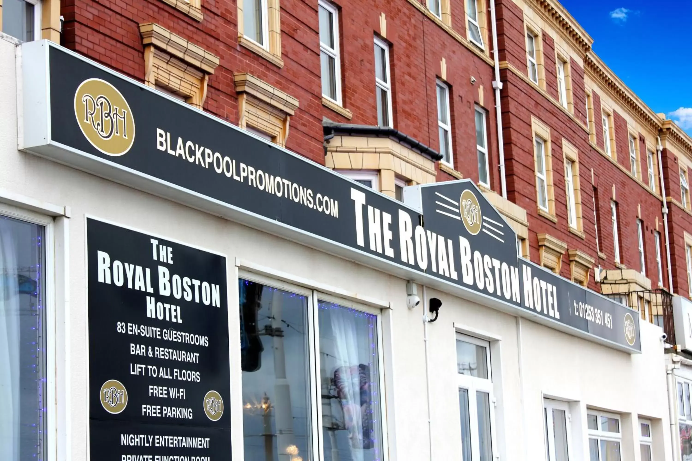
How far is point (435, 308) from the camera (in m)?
16.766
